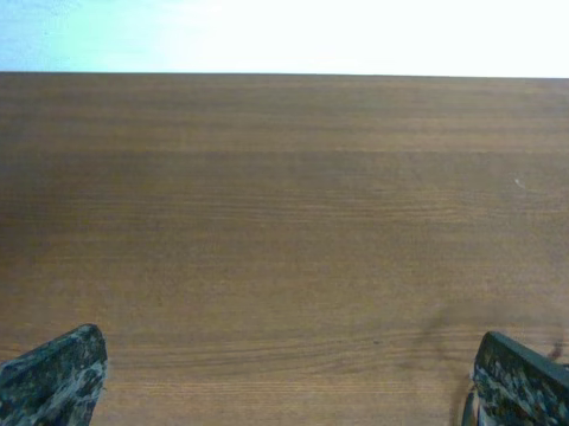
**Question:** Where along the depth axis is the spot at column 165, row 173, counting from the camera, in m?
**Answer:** I'd say 0.496 m.

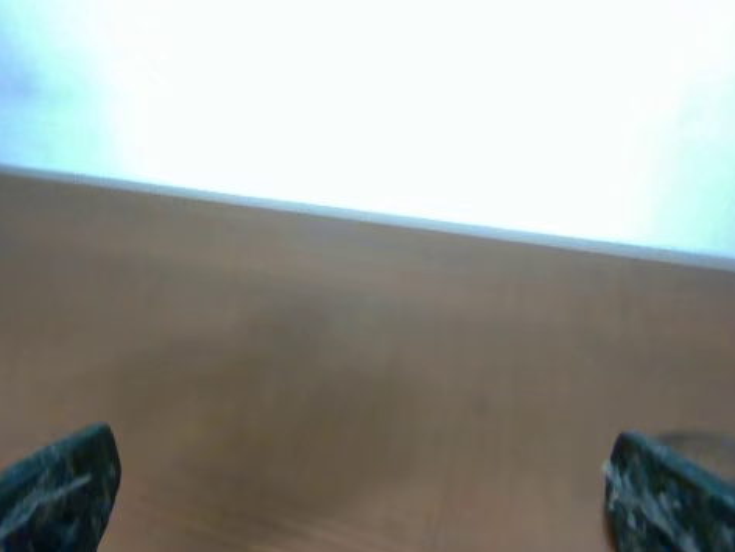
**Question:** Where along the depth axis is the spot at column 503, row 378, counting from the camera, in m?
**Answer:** I'd say 0.434 m.

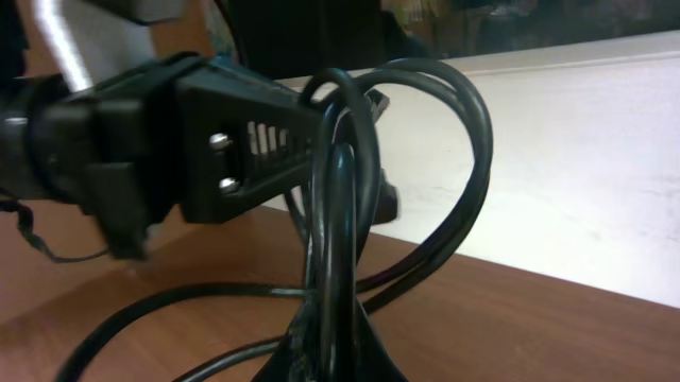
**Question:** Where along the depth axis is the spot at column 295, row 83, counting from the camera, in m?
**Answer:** I'd say 0.869 m.

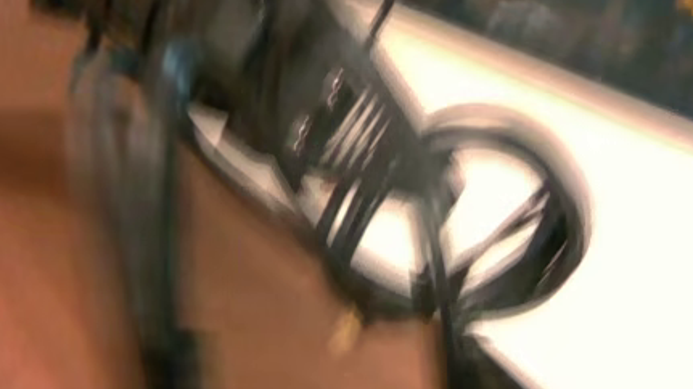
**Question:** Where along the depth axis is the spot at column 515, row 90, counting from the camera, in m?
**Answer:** I'd say 0.664 m.

